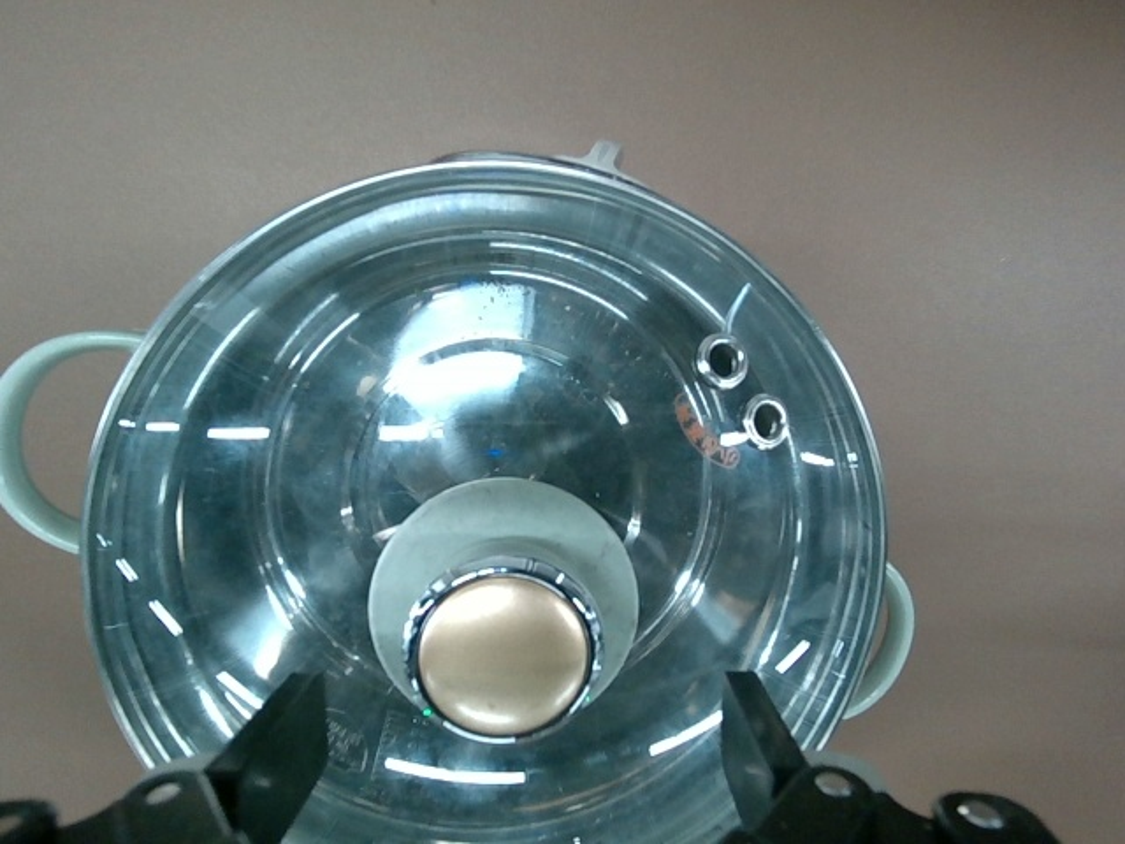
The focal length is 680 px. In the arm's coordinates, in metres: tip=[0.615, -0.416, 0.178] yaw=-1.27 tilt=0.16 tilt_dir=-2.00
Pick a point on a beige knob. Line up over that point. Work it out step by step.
Beige knob: at (505, 656)
Where the gripper would land: (525, 687)
Offset right in the image ≈ -0.005 m
Offset up in the image ≈ 0.014 m
Image right, in the arm's axes = (cos(yaw), sin(yaw)) = (cos(-1.27), sin(-1.27)) = (0.296, -0.955)
Image up, in the arm's axes = (-sin(yaw), cos(yaw)) = (0.955, 0.296)
Move = offset right · image right + offset up · image up = -0.005 · (0.296, -0.955) + 0.014 · (0.955, 0.296) = (0.012, 0.009) m
Goal = tip + move = (0.615, -0.416) + (0.012, 0.009) = (0.627, -0.407) m
Distance to move = √(0.012² + 0.009²) = 0.015 m
Lined up before the move (within 0.02 m)? 0.015 < 0.02, so yes
